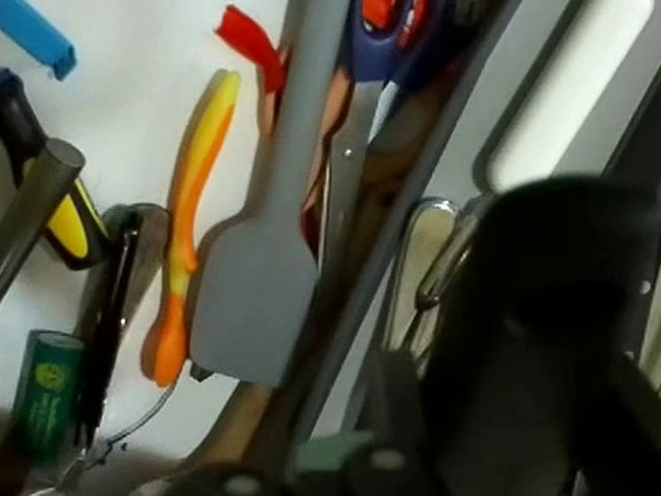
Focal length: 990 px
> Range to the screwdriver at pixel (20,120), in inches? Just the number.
17.3
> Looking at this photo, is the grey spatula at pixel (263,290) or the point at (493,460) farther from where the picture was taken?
grey spatula at pixel (263,290)
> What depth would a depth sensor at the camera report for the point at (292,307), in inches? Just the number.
19.3
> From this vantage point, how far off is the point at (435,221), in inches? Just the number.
19.1
